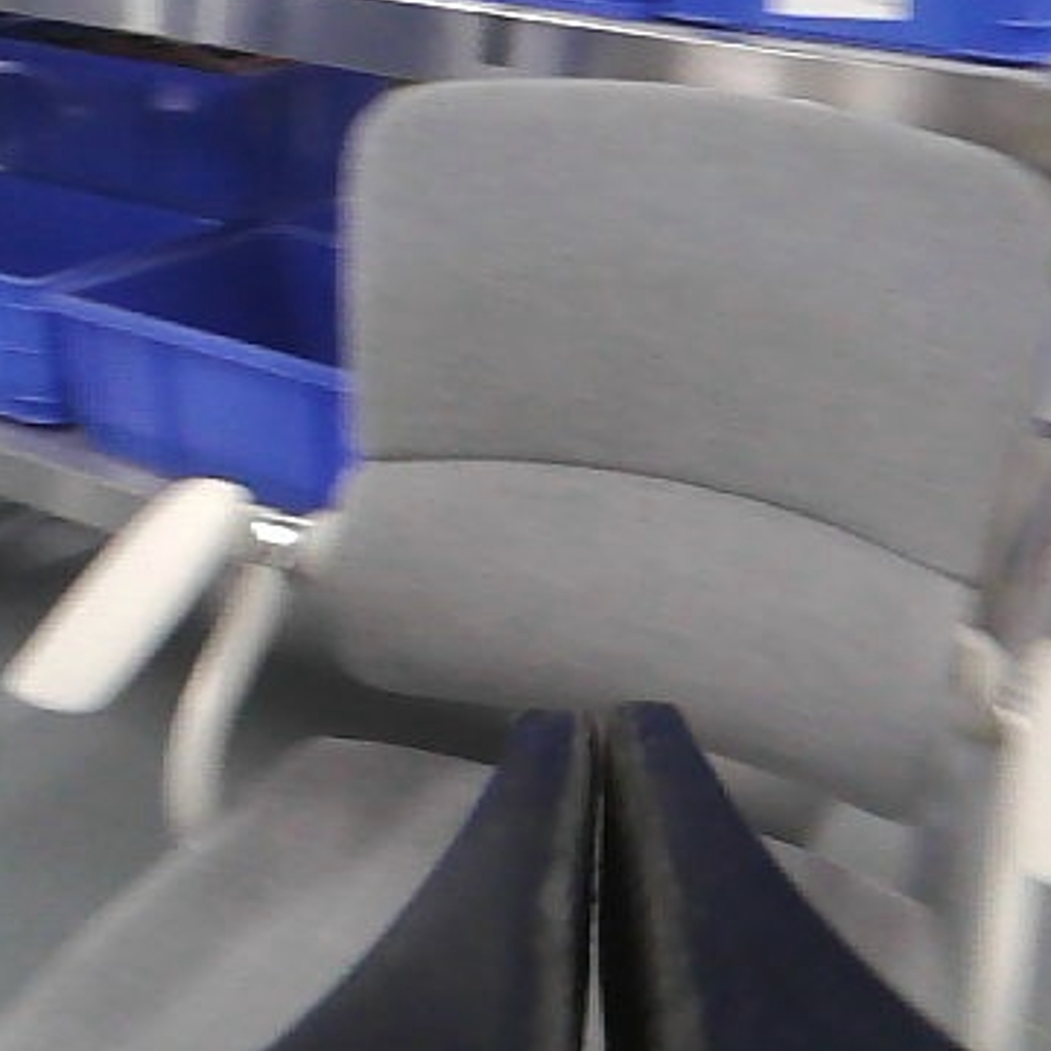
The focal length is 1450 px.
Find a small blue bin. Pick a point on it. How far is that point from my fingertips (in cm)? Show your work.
Where the fingertips would meet: pixel (602, 809), depth: about 12.0 cm
Small blue bin: pixel (237, 141), depth: about 171.5 cm
Forward = object depth - fingertip depth = 171.5 - 12.0 = 159.5 cm
Right of the fingertips: about -43.0 cm
Down from the fingertips: about -39.3 cm
Total distance = sqrt(forward^2 + right^2 + down^2) = sqrt(159.5^2 + (-43.0)^2 + (-39.3)^2) = 169.8 cm
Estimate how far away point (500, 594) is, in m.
0.927
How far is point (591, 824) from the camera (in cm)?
9.6
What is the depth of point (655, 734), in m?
0.111
